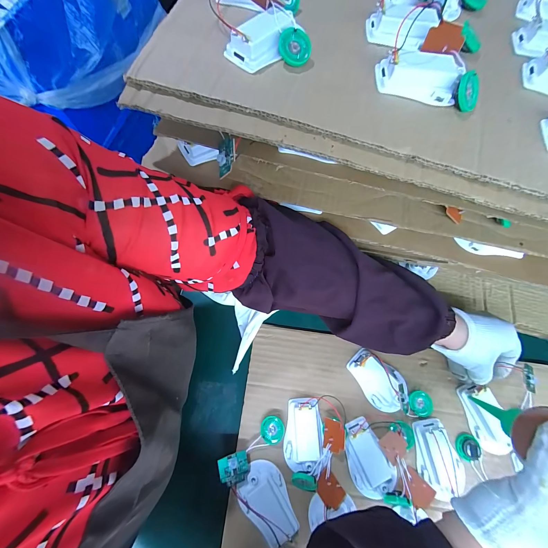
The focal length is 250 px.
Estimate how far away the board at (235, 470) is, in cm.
28.0
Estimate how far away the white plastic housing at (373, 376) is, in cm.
31.6
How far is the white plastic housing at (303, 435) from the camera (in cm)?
29.8
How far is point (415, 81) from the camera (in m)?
0.202
